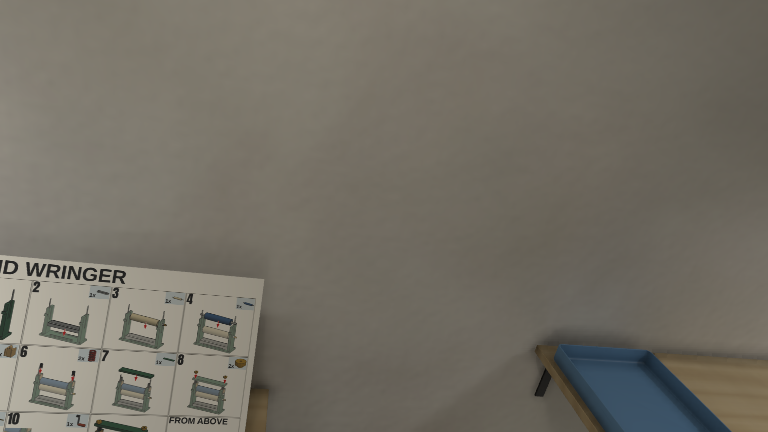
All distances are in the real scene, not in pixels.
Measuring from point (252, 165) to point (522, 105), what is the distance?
427 millimetres

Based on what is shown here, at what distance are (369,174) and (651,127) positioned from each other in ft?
1.582

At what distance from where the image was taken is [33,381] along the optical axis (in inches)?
25.41

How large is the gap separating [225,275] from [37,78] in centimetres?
37.3

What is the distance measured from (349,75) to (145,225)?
38.3 centimetres

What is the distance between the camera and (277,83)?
2.196 ft

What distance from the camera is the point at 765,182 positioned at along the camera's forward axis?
881 mm

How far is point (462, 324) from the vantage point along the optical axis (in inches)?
35.41

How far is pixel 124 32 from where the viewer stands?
613 millimetres

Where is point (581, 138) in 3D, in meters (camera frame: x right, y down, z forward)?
(0.326, -0.128, 0.782)

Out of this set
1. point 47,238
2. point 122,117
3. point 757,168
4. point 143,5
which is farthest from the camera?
point 757,168

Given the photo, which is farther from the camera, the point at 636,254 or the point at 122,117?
the point at 636,254

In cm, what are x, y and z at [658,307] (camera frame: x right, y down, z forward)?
(56.0, 18.7, 96.5)

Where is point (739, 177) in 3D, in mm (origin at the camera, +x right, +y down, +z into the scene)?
(651, -71, 867)

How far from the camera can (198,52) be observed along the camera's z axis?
25.07 inches

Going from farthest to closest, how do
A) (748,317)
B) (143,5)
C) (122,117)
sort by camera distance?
(748,317), (122,117), (143,5)

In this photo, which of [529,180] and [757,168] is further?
[757,168]

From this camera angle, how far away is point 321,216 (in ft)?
2.501

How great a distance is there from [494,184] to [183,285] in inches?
20.26

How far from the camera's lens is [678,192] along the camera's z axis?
858 mm

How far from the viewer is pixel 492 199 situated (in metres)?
0.801

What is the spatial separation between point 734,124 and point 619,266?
31.1 centimetres

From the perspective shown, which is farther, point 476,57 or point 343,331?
point 343,331
